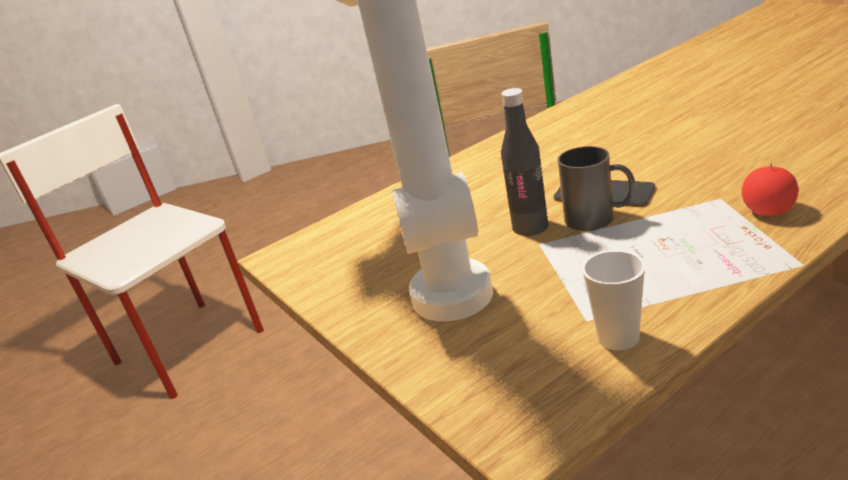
**For the mug at (590, 187) and the cup at (616, 298), which is farther from the camera? Tell me briefly.**
I'd go with the mug.

**How far away from the viewer does the bottle at (522, 169) sit? Tell me briefly.**
Around 41.5 in.

**From the camera, how far is the surface at (738, 223)? Tell me briefly.**
The surface at (738, 223) sits about 40.4 in away.

